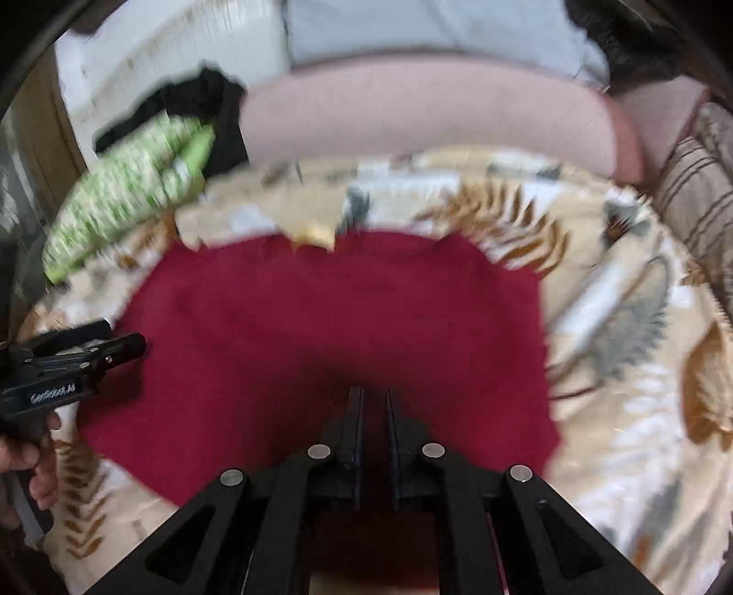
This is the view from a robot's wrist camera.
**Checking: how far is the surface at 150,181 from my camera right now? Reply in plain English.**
The distance from the camera to the surface at 150,181 is 299 millimetres.

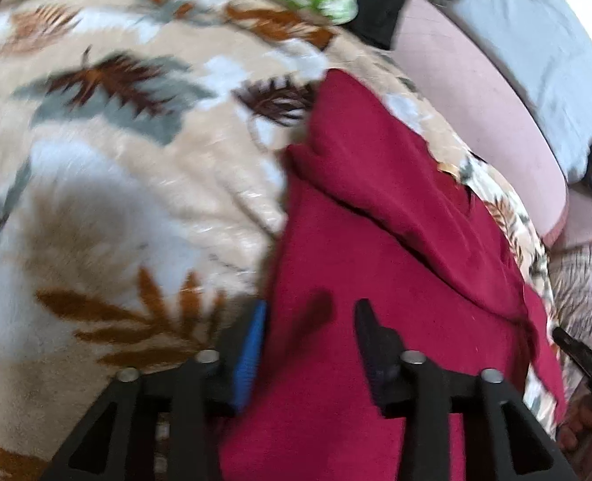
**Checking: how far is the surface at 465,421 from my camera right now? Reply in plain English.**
The distance from the camera to the surface at 465,421 is 60 millimetres.

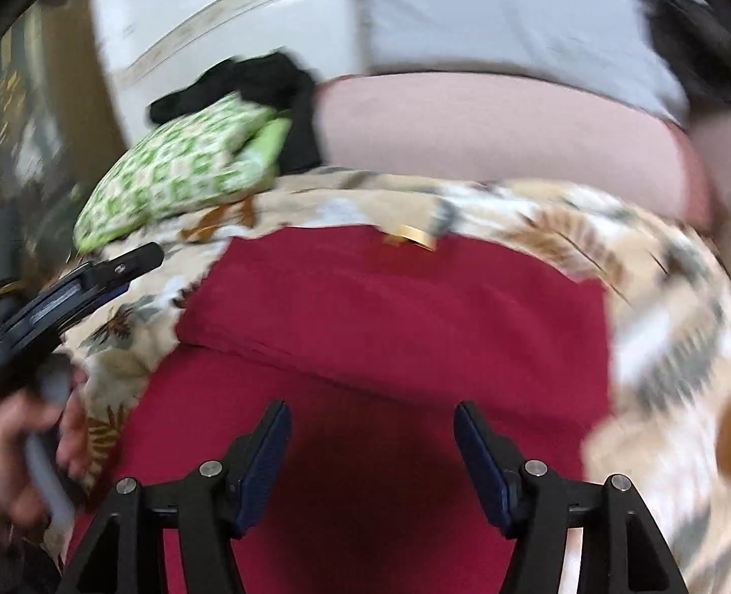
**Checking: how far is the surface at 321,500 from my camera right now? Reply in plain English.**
The distance from the camera to the surface at 321,500 is 154 millimetres.

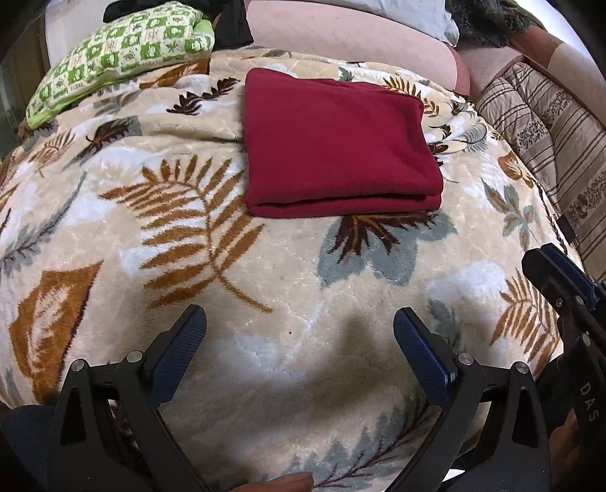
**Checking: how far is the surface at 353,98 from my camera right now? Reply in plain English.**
The distance from the camera to the surface at 353,98 is 201 millimetres.

